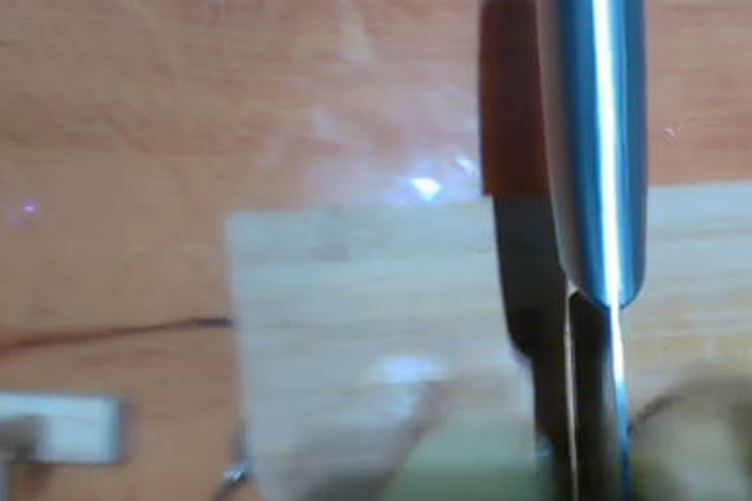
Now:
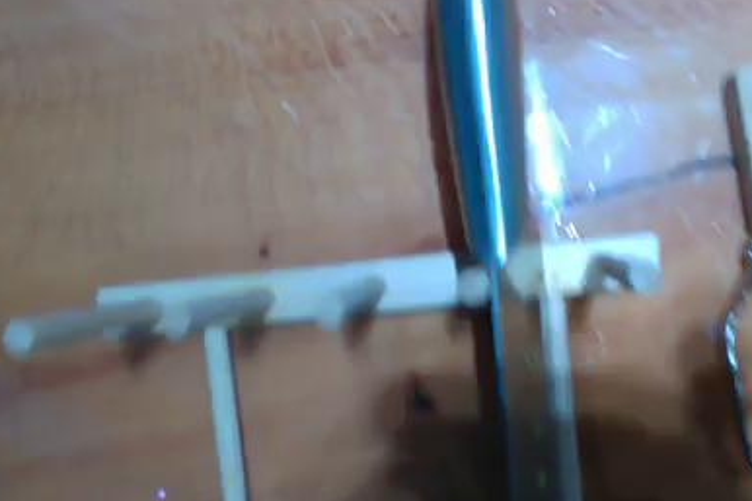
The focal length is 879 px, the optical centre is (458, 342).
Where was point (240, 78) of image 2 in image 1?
out of view
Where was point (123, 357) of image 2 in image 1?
out of view
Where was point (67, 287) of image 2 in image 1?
out of view
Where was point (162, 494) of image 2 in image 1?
out of view
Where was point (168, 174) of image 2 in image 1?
out of view
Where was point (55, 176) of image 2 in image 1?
out of view
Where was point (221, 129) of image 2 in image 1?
out of view
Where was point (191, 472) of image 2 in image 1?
out of view
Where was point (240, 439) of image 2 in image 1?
out of view
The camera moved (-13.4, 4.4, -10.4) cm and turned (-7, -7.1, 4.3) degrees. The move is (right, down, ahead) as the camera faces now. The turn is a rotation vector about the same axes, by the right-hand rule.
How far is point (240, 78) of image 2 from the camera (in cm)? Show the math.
In image 1: out of view, so can't triangulate
Depth: about 39.4 cm
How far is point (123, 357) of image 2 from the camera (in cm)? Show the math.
In image 1: out of view, so can't triangulate
Depth: about 40.8 cm
